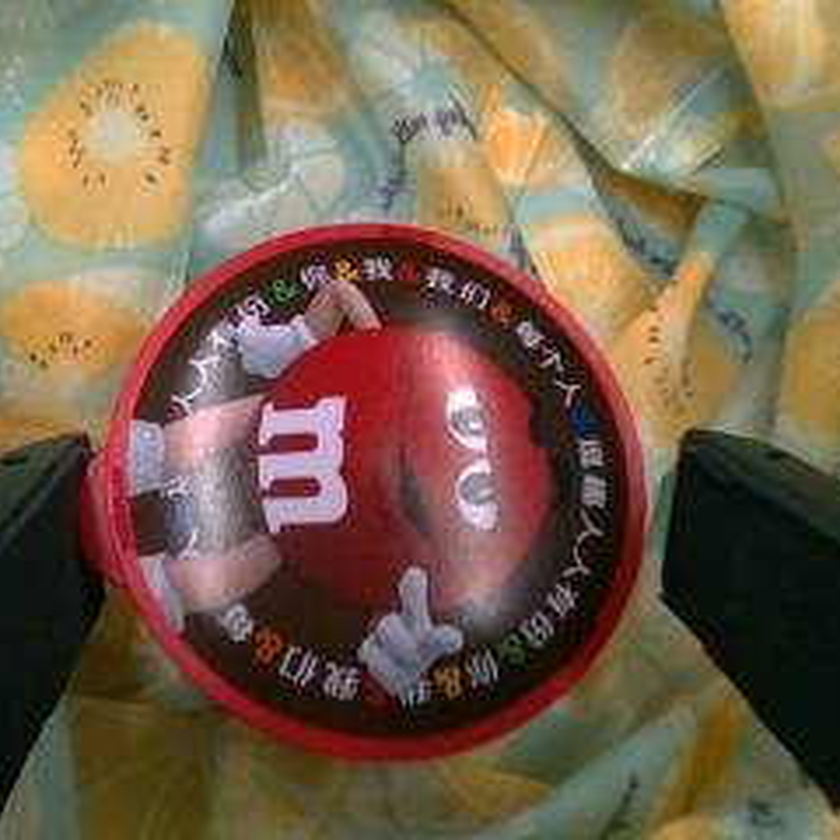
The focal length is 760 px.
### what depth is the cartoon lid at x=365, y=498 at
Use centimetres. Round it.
The depth is 9 centimetres.

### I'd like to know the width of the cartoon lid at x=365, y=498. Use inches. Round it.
3 inches

